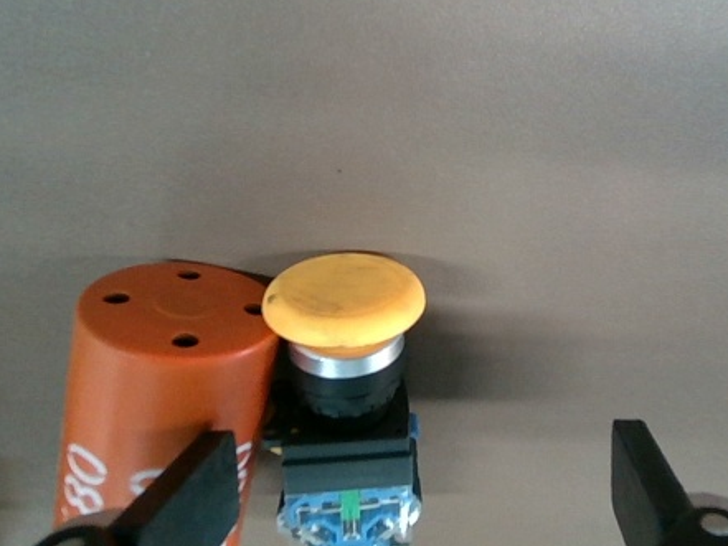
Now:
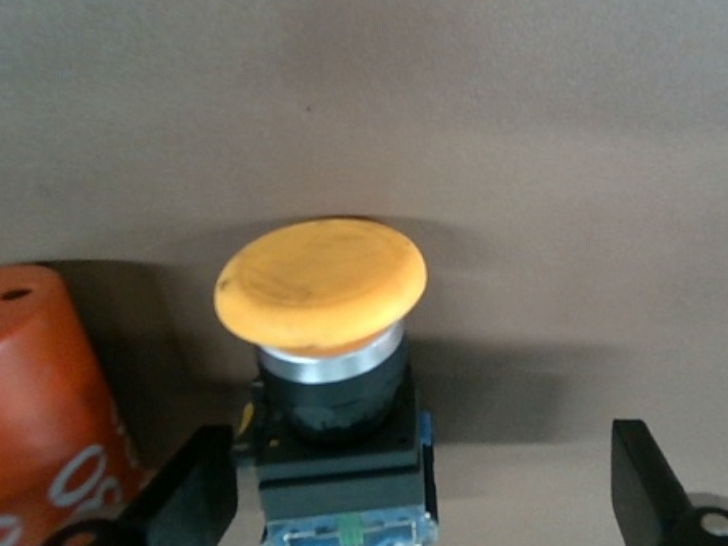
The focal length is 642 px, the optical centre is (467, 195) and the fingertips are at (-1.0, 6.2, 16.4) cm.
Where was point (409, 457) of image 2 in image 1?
[403, 444]
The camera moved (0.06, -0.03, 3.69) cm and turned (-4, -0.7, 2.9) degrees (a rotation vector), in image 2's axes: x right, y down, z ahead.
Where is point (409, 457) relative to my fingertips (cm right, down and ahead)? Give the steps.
In image 1: (403, 444)
Lens distortion: small
Without the rotation = (403, 444) rotated by (4, 0.7, -2.9) degrees = (424, 396)
Parallax in y = 396 - 457 = -61 px
Pixels from centre = 396 - 195 = 201 px
Depth = (focal length * move down - pixels from centre * move ahead) / parallax = (642 * (-0.03) - 201 * 3.69) / (-61) = (-19.26 - 741.69) / (-61) = -760.95 / (-61) = 12.5 cm
Right of the camera = (x - centre x) * depth / focal length = (409 - 467) * 12.5 / 642 = -1.1 cm
Down from the camera = (y - centre y) * depth / focal length = (457 - 195) * 12.5 / 642 = 5.1 cm
Offset = (right, down, depth) - fingertips = (-1.1, 5.1, 12.5) - (-1.0, 6.2, 16.4) = (-0.1, -1.1, -3.9) cm
Between the fingers? maybe
